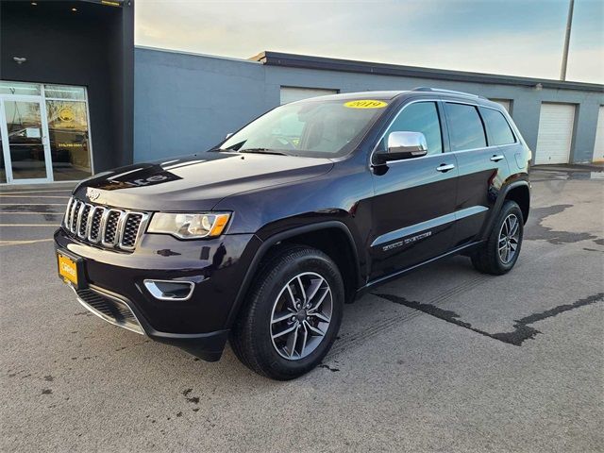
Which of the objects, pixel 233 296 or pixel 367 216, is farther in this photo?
pixel 367 216

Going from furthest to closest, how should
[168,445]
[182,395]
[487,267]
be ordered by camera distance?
[487,267], [182,395], [168,445]

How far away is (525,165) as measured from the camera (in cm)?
531

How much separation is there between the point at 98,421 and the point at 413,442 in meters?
1.71

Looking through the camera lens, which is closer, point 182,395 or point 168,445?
point 168,445

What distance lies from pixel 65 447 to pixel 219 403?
811 mm

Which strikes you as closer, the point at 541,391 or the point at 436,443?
the point at 436,443

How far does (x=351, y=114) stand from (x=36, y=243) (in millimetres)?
4979

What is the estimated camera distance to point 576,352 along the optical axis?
3346mm

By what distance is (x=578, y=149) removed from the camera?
24.0 metres

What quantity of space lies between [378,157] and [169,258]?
169 centimetres

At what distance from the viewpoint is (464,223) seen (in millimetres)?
4336

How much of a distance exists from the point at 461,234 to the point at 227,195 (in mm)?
2667

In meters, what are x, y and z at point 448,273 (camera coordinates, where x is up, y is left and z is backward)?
(-0.54, -1.69, -5.23)

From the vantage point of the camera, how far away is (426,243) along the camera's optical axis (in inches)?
152

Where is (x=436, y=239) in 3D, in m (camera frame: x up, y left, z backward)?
(-0.11, -1.17, -3.97)

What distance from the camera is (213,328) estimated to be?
2.52m

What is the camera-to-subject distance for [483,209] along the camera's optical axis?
15.1 feet

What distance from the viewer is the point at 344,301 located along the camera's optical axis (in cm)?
337

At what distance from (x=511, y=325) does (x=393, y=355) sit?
4.01 feet

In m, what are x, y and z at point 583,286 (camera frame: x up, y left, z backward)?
(-0.63, -2.98, -4.81)

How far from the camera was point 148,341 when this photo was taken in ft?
11.2

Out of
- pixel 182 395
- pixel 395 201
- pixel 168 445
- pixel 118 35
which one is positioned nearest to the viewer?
pixel 168 445
